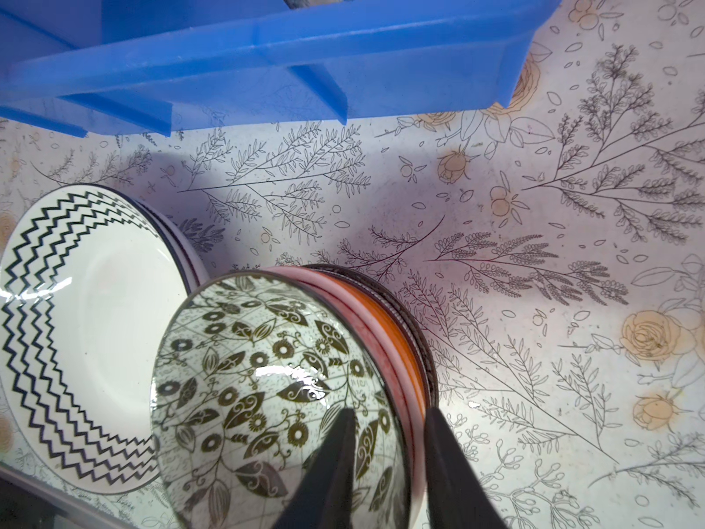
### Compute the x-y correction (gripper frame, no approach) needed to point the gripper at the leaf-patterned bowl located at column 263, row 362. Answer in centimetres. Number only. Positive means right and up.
-6.4, -2.9

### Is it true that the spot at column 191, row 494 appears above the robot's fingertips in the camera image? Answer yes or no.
no

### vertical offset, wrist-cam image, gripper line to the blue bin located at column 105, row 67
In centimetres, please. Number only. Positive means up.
9.9

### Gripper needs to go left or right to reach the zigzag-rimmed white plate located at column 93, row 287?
left

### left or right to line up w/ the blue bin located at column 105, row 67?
left

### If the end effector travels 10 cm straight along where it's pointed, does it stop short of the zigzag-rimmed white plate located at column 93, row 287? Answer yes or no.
yes

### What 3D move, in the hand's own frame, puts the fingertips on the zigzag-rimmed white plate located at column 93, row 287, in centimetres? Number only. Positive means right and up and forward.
-24.9, -4.8, 15.6

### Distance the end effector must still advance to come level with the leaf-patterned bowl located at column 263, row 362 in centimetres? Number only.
5.5

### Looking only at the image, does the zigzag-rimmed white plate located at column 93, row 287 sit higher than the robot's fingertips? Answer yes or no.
yes

